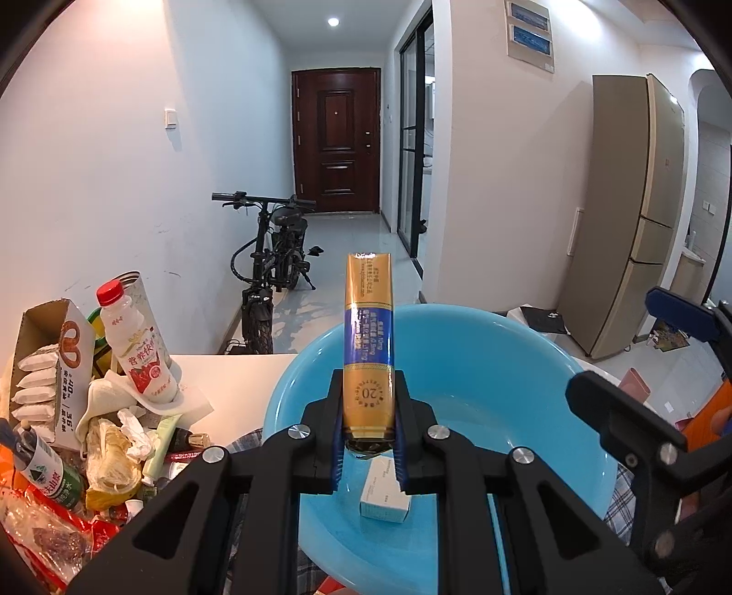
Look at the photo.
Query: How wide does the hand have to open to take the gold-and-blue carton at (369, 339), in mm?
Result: 18 mm
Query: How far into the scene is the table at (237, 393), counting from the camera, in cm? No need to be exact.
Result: 36 cm
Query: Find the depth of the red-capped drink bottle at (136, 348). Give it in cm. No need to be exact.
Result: 26 cm
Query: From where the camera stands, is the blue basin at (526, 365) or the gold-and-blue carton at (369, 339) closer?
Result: The gold-and-blue carton
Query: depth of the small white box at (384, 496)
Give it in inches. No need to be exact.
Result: 8 in
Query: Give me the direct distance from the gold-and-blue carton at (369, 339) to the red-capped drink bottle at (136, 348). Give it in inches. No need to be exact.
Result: 13 in
